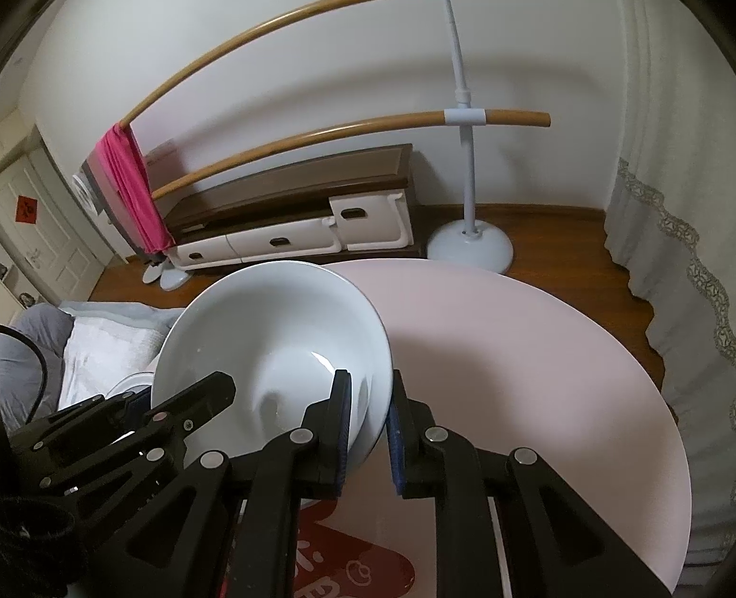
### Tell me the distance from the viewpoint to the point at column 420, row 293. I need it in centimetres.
Looks like 25.4 cm.

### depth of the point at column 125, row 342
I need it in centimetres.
The point at column 125, row 342 sits about 64.9 cm away.

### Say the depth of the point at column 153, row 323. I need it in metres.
0.693 m, roughly.

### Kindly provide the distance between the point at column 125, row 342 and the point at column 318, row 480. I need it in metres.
~0.928 m

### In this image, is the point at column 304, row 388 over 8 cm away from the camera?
Yes

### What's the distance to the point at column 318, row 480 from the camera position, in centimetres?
Estimated at 6.3 cm.

